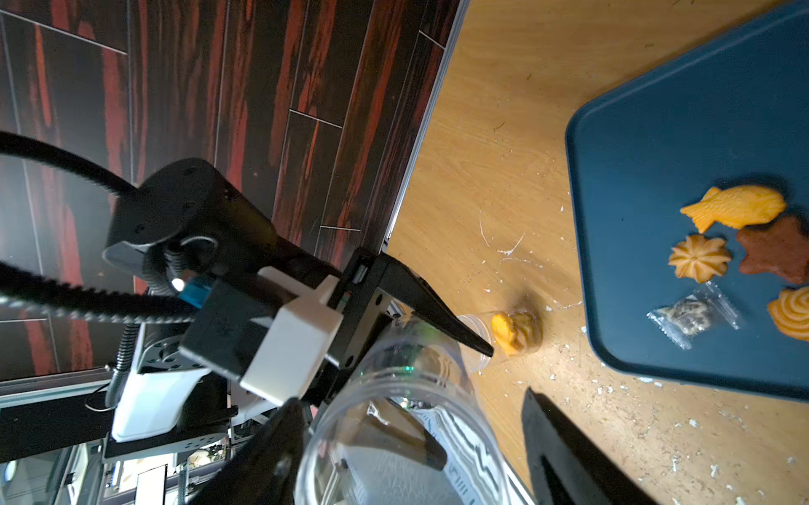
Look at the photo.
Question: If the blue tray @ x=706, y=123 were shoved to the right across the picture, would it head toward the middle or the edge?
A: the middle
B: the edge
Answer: B

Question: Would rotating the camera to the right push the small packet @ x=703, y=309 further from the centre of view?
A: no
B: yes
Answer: A

